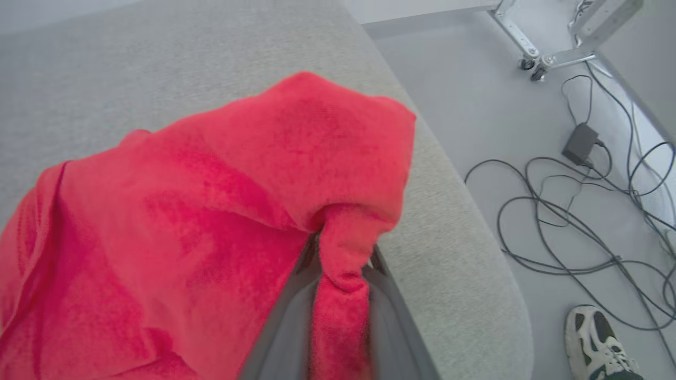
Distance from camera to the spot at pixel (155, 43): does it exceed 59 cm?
Nope.
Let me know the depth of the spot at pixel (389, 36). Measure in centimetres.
72.0 cm.
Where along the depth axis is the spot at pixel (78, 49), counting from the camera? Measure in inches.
9.6 in.
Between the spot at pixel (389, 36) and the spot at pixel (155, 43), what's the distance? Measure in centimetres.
64.9 cm.
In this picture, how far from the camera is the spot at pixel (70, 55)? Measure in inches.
9.4 in.
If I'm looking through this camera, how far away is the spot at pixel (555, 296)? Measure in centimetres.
48.4 cm.
